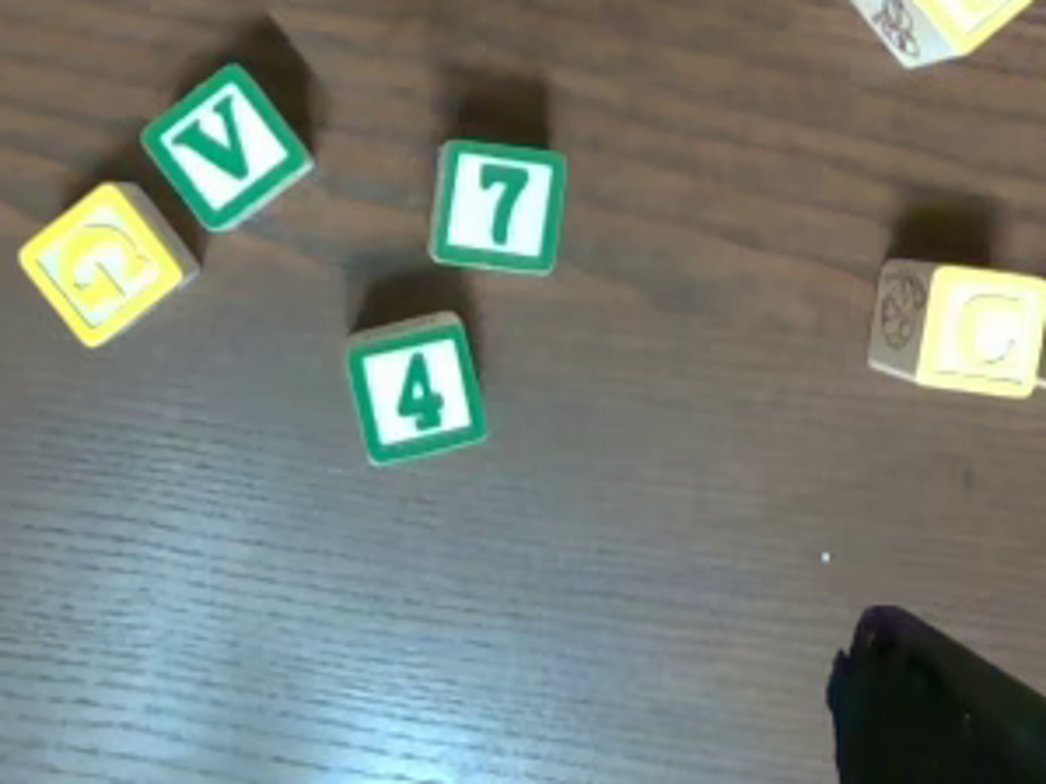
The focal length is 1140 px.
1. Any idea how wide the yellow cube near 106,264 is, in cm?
3.3
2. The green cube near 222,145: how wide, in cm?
3.0
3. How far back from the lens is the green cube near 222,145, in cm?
27.5
